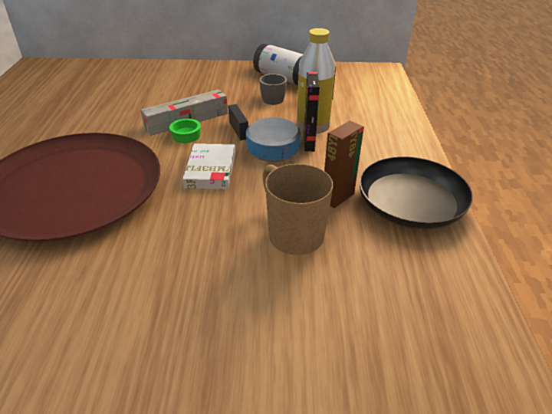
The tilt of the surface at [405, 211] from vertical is 90 deg.
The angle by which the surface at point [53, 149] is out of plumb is 67 deg.
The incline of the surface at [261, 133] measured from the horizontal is 0 deg.
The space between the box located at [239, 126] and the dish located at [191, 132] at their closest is 5.4 cm.
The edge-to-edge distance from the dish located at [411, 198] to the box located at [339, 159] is 0.4 cm.
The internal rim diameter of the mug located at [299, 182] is 7.6 cm.
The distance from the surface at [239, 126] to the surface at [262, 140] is 6.9 cm.
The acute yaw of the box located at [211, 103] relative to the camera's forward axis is 57 deg.
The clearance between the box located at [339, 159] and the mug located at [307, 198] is 3.6 cm.
